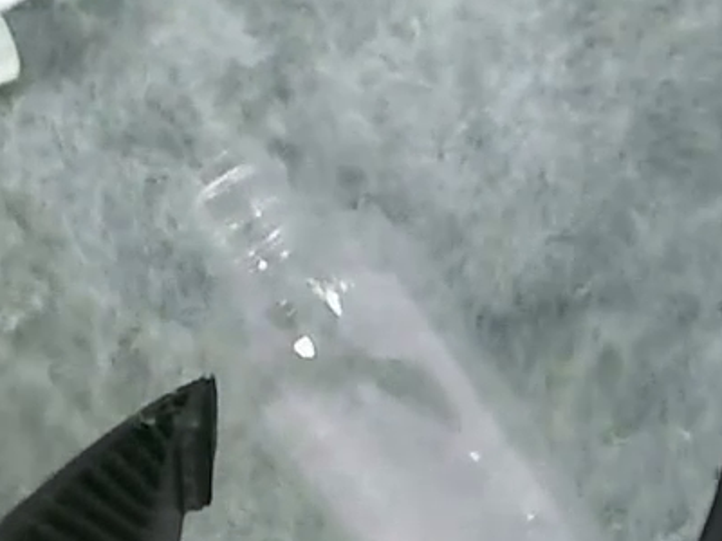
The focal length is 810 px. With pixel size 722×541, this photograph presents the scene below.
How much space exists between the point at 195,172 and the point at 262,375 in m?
0.046

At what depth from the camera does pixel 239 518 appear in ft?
0.590

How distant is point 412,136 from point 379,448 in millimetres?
70

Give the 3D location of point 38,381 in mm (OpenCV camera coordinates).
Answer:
(-64, 22, 158)

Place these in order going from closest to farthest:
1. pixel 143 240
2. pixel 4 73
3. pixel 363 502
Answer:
pixel 4 73 < pixel 143 240 < pixel 363 502

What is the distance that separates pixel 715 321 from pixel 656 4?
0.240 feet

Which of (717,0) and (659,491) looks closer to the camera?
(717,0)

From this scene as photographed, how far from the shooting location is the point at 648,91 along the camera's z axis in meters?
0.169

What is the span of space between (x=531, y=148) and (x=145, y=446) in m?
0.097

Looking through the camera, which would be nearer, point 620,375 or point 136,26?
point 136,26

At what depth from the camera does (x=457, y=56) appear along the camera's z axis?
0.156 m

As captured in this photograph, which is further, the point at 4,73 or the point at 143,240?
the point at 143,240

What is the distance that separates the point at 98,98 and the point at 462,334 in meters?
0.089

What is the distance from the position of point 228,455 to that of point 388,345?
0.138 ft

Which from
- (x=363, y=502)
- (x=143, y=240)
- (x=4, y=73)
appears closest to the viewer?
(x=4, y=73)

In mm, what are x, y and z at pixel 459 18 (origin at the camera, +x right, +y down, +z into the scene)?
(18, -47, 154)

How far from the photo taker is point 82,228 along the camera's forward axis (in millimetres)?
150

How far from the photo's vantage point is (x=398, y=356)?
0.175 meters

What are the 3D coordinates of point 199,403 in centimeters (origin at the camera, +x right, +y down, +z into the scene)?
(-2.5, 2.1, 12.5)

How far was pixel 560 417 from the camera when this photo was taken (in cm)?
19.1

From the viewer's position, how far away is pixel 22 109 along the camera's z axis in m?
0.141

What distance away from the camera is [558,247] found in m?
0.176

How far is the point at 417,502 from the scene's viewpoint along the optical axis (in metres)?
0.189
